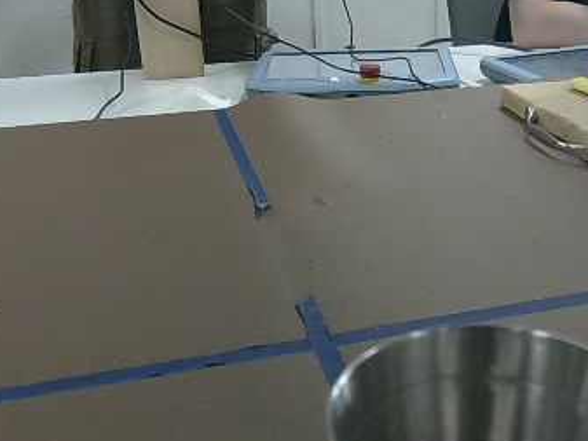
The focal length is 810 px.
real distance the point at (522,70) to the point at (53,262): 856 millimeters
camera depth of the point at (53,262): 448 millimeters
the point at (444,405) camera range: 139 millimeters
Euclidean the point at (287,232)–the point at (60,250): 124 millimeters
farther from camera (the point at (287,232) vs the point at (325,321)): The point at (287,232)
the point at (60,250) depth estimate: 462 millimeters
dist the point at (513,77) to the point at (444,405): 1046 millimeters
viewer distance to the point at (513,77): 1118 millimeters
